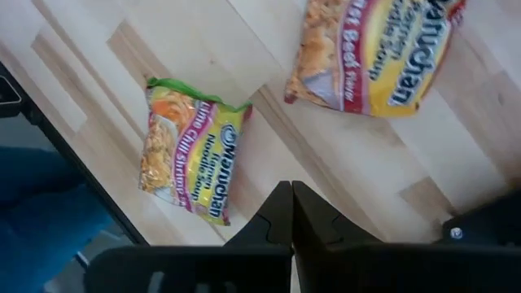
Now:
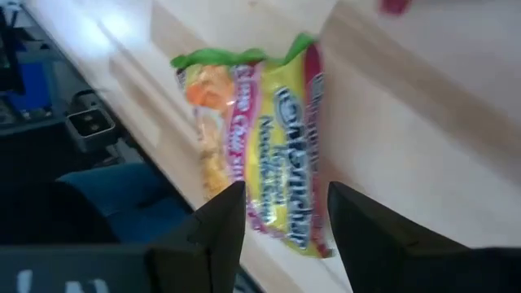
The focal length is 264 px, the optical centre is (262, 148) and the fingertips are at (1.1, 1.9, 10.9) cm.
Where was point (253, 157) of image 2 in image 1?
[196, 157]
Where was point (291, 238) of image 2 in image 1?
[210, 211]
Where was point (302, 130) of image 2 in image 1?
[234, 148]
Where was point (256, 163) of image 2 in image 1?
[197, 161]
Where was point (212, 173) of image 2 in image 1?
[154, 163]
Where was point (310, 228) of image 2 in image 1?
[223, 205]
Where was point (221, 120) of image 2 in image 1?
[175, 129]
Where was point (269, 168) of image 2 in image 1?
[206, 165]
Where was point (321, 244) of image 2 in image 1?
[226, 217]
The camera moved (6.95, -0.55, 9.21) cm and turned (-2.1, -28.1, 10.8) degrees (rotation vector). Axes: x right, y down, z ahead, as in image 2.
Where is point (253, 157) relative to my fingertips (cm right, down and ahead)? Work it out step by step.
Same point in image 1: (196, 157)
Lens distortion: small
Corrected for the turn = (196, 157) rotated by (2.1, 28.1, -10.8) degrees = (329, 147)
Shift in x = 329 - 253 = 76 px
Pixels from centre = 329 - 262 = 67 px
Depth = (focal length * move right - pixels from centre * move ahead) / shift = (264 * 6.95 - 67 * 9.21) / 76 = (1834.8 - 617.07) / 76 = 1217.73 / 76 = 16.0 cm
Right of the camera = (x - centre x) * depth / focal length = (253 - 262) * 16.0 / 264 = -0.5 cm
Down from the camera = (y - centre y) * depth / focal length = (157 - 148) * 16.0 / 264 = 0.5 cm
From the fingertips = (right, down, depth) - fingertips = (-0.5, 0.5, 16.0) - (1.1, 1.9, 10.9) = (-1.6, -1.4, 5.1) cm
Between the fingers? no
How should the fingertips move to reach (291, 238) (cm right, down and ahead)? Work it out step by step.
Same point in image 1: (210, 211)
Lens distortion: small
Corrected for the turn = (210, 211) rotated by (2.1, 28.1, -10.8) degrees = (354, 199)
Shift in x = 354 - 291 = 63 px
Pixels from centre = 354 - 262 = 92 px
Depth = (focal length * move right - pixels from centre * move ahead) / shift = (264 * 6.95 - 92 * 9.21) / 63 = (1834.8 - 847.32) / 63 = 987.48 / 63 = 15.7 cm
Right of the camera = (x - centre x) * depth / focal length = (291 - 262) * 15.7 / 264 = 1.7 cm
Down from the camera = (y - centre y) * depth / focal length = (238 - 148) * 15.7 / 264 = 5.4 cm
From the fingertips = (right, down, depth) - fingertips = (1.7, 5.4, 15.7) - (1.1, 1.9, 10.9) = (0.6, 3.5, 4.8) cm
Between the fingers? no
